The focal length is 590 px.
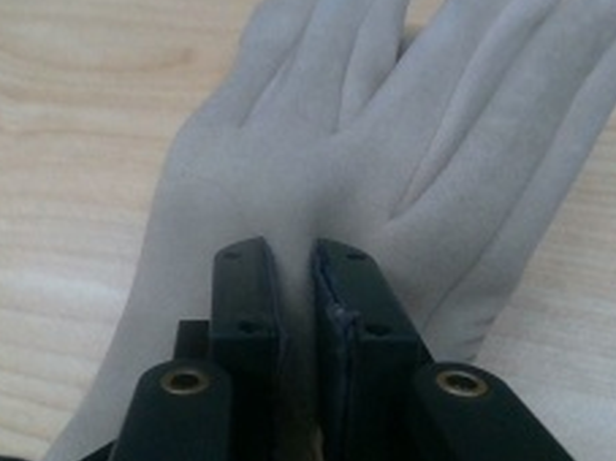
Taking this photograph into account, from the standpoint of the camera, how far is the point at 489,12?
0.128 m

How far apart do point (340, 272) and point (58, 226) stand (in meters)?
0.108

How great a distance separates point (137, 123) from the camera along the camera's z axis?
189 millimetres

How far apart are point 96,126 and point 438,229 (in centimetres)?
12.7

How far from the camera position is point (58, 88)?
19.9cm

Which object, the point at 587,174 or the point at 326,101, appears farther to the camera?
the point at 587,174

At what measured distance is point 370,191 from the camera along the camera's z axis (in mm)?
114

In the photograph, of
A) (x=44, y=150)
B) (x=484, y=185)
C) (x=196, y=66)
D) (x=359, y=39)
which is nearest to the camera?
(x=484, y=185)

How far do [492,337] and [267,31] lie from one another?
9.8 centimetres

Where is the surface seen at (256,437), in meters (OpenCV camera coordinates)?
(-0.007, 0.027, 0.075)

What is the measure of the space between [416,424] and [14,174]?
0.156 metres

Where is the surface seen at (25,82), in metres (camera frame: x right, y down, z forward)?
(-0.100, -0.053, 0.201)

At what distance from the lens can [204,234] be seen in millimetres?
107

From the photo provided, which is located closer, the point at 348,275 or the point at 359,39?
the point at 348,275

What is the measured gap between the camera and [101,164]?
179 mm

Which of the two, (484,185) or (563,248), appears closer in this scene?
(484,185)

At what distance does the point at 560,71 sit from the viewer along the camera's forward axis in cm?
10.6

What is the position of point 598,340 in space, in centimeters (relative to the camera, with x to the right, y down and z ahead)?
(6.7, 2.6, 14.6)

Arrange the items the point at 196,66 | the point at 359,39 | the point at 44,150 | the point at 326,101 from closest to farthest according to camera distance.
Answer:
1. the point at 326,101
2. the point at 359,39
3. the point at 44,150
4. the point at 196,66

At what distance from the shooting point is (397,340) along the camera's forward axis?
7.5cm

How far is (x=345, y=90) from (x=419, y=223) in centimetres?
4.5

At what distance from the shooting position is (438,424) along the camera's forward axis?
64mm

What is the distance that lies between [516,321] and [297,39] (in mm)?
92
